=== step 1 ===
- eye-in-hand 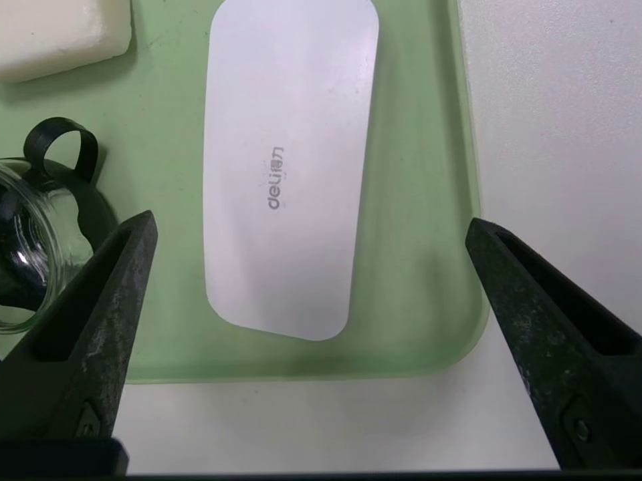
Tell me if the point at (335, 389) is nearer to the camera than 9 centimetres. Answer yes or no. no
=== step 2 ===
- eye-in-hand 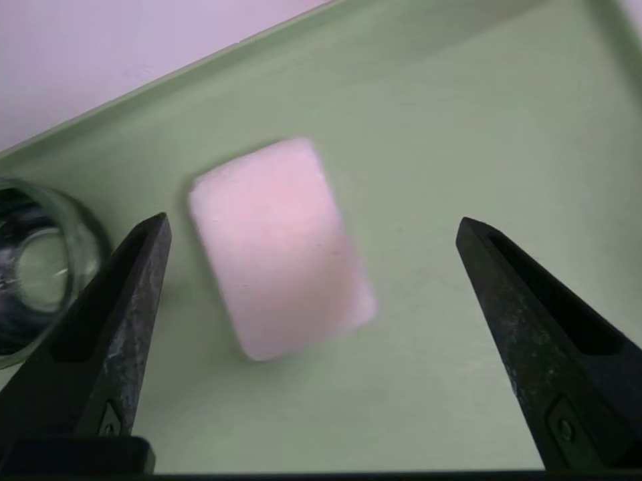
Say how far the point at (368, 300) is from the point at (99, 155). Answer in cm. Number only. 14.9
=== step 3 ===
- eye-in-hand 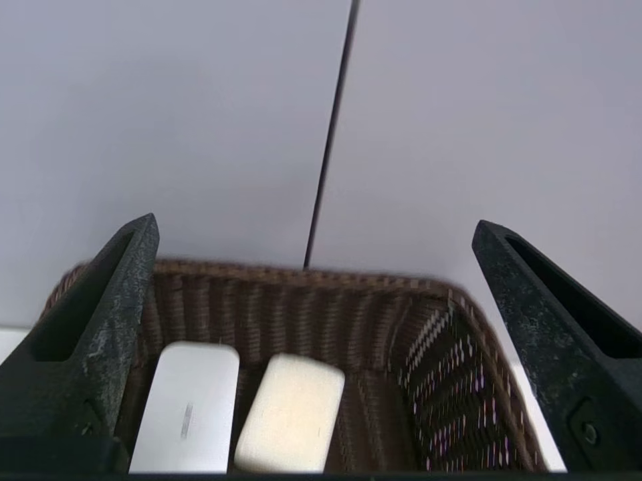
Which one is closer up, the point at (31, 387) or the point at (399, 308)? point at (31, 387)
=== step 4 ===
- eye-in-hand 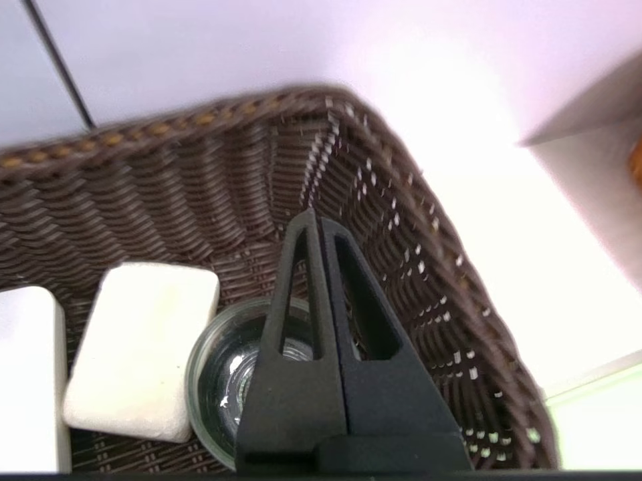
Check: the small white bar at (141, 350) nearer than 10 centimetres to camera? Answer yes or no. no
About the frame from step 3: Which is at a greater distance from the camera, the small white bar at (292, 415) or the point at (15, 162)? small white bar at (292, 415)
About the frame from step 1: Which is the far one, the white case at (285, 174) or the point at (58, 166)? point at (58, 166)
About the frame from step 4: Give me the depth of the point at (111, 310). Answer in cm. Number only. 20.8
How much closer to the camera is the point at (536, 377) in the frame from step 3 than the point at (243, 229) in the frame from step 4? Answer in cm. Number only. 16.2
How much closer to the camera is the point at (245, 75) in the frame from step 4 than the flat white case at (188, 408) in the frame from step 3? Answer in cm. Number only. 10.0
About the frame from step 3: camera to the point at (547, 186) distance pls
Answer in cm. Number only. 28.5
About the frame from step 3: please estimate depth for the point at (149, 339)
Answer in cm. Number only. 33.4
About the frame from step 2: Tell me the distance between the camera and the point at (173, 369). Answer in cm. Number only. 19.9
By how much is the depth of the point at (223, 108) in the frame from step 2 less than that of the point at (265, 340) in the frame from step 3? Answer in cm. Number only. 13.3
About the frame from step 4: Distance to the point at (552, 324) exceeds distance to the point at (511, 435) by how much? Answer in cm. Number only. 13.1
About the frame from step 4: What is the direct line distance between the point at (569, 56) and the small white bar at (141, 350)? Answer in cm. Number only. 29.6
